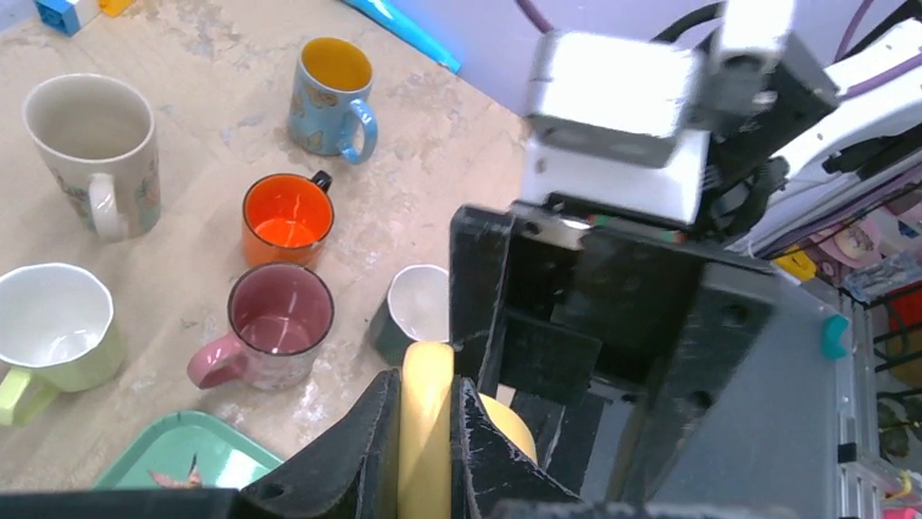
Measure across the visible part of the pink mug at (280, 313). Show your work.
Physical size ~ 11.7 cm
Endpoints: (242, 380), (306, 269)
Apparent size = sqrt((306 - 242)**2 + (380 - 269)**2) = 128 px
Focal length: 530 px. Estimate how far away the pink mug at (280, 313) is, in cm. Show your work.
Distance = focal length * physical size / apparent size = 530 * 11.7 / 128 = 48.4 cm
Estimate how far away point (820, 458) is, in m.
0.766
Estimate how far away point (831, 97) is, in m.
0.188
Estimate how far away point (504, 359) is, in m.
0.229
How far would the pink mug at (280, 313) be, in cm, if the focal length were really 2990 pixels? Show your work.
Distance = focal length * physical size / apparent size = 2990 * 11.7 / 128 = 273.3 cm
